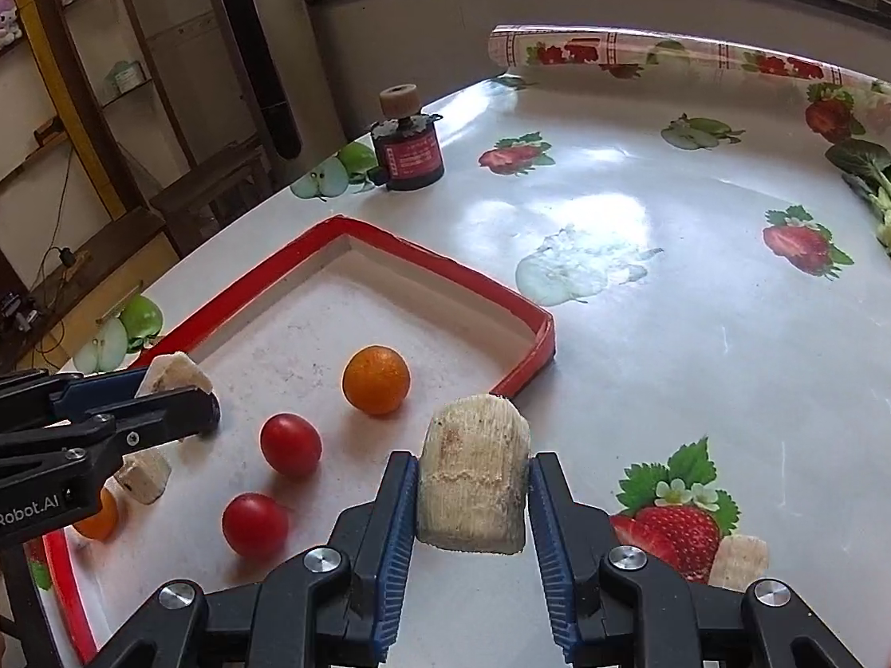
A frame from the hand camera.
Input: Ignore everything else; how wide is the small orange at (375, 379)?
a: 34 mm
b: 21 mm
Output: a
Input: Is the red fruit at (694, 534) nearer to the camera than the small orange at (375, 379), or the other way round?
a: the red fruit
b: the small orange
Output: a
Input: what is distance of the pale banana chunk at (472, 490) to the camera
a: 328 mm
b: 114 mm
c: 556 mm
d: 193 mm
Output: b
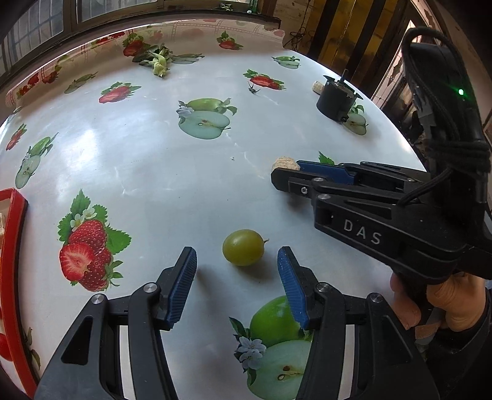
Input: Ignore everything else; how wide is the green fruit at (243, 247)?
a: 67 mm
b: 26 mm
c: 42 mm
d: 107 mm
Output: b
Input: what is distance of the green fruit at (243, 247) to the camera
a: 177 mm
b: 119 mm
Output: b
